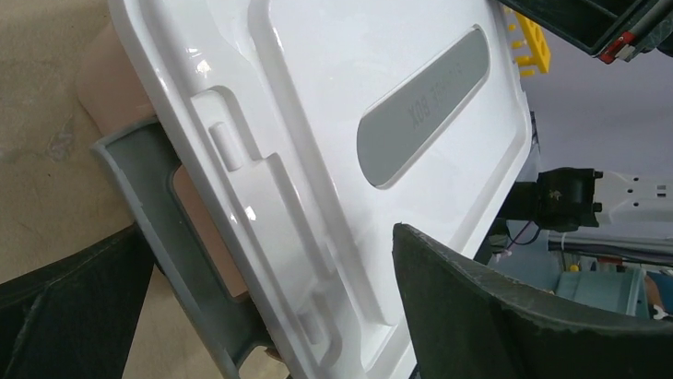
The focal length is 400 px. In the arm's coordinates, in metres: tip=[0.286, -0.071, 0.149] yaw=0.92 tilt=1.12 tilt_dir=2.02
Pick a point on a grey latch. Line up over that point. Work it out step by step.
Grey latch: pixel (146, 209)
Where the gripper would land: (273, 230)
Offset right in the picture ~ -0.046 m
Offset up in the picture ~ 0.009 m
Picture right, in the arm's axes = (cos(yaw), sin(yaw)) = (cos(0.92), sin(0.92)) = (0.606, 0.796)
Picture up, in the arm's axes = (-sin(yaw), cos(yaw)) = (-0.796, 0.606)
Move = offset right * picture right + offset up * picture up = -0.046 * (0.606, 0.796) + 0.009 * (-0.796, 0.606) = (-0.035, -0.031) m
Goal = tip + move = (0.286, -0.071) + (-0.035, -0.031) = (0.251, -0.102) m
Length of the move = sqrt((-0.035)**2 + (-0.031)**2) = 0.047 m
Lined up before the move (within 0.02 m)? 0.047 >= 0.02, so no
